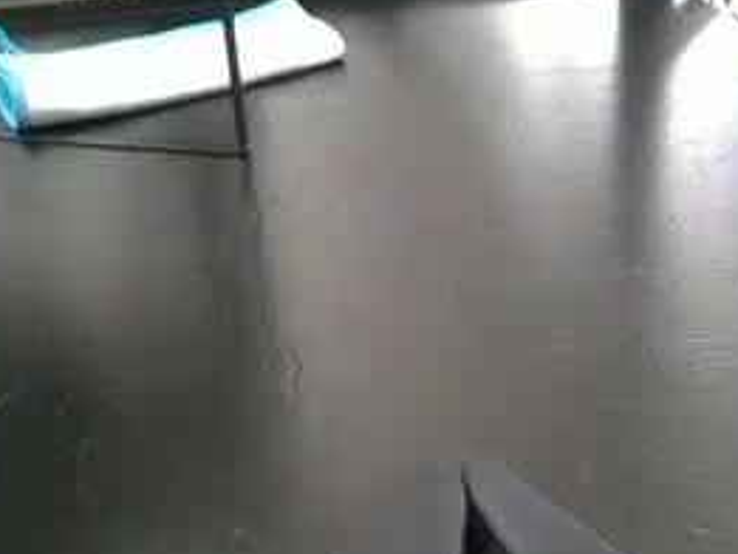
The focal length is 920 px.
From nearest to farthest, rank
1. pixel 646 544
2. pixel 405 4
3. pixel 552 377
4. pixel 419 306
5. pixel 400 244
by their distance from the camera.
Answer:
pixel 646 544, pixel 552 377, pixel 419 306, pixel 400 244, pixel 405 4

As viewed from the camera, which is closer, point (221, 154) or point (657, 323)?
point (657, 323)

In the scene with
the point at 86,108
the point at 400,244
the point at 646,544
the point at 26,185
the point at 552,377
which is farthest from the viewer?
the point at 86,108

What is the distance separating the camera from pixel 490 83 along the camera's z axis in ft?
1.723

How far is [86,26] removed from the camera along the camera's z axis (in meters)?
0.649

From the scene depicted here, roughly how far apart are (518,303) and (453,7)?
0.358 m

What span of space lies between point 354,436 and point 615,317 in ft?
0.364

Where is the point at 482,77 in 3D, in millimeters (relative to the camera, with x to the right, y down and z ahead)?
(65, -113, 534)

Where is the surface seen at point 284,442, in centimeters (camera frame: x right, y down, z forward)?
(-2.6, 5.2, 28.3)

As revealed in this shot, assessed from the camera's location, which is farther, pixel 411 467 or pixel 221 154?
pixel 221 154

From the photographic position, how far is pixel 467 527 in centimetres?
8.5

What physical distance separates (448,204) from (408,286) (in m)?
0.068

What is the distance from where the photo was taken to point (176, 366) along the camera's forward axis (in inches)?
12.56

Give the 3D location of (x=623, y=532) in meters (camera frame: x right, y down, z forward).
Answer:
(0.069, 0.070, 0.244)

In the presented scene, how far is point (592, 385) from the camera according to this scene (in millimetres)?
298

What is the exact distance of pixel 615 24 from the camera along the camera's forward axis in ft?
1.966

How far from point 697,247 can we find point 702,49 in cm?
23.5

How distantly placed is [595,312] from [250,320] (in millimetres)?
127

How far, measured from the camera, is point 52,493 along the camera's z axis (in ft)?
0.881

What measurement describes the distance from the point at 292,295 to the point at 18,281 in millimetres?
114

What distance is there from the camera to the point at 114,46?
569mm

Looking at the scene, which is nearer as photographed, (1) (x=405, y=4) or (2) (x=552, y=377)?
(2) (x=552, y=377)

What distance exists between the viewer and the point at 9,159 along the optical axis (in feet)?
1.543
